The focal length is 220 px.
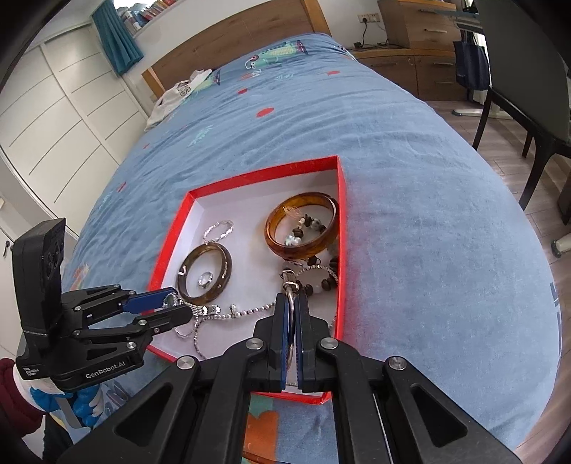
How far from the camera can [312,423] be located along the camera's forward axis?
11.1cm

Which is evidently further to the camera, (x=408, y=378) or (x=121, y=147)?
(x=121, y=147)

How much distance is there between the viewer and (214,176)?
338 millimetres

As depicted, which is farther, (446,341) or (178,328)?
(178,328)

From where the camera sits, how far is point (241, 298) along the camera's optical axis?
199mm

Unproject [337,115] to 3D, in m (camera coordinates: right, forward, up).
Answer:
(0.075, 0.310, 0.208)

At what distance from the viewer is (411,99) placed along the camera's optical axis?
1.035ft

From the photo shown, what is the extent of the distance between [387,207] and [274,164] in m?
0.167

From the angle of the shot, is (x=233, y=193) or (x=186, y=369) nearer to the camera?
(x=186, y=369)

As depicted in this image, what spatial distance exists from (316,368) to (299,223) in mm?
151

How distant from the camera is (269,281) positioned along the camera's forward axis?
0.196 metres

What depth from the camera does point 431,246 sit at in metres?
0.153

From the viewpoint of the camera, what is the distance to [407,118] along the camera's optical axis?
0.869 feet

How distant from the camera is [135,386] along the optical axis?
0.593 ft

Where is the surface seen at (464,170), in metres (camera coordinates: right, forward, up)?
(0.195, 0.180, 0.082)

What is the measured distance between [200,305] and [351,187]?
0.654 feet

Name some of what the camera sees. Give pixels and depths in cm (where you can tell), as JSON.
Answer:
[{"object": "wooden headboard", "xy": [236, 39]}, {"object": "white garment", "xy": [178, 93], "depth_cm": 109.1}]

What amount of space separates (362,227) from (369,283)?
0.172ft
